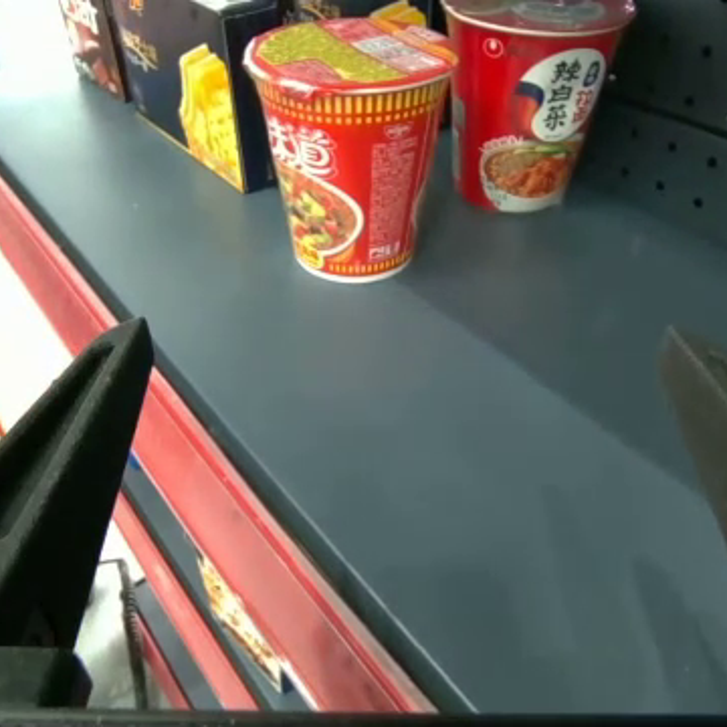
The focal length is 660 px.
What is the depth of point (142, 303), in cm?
35.9
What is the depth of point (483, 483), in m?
0.271
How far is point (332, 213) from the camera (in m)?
0.345
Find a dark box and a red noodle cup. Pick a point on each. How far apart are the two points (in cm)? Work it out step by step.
Dark box: pixel (184, 37), depth ≈ 40.9 cm
Red noodle cup: pixel (350, 73), depth ≈ 30.7 cm
Offset across the image ≈ 12.6 cm
Depth offset = 40.9 - 30.7 = 10.2 cm
Distance = √(offset across the image² + depth offset²) = √(12.6² + 10.2²) = 16.2 cm
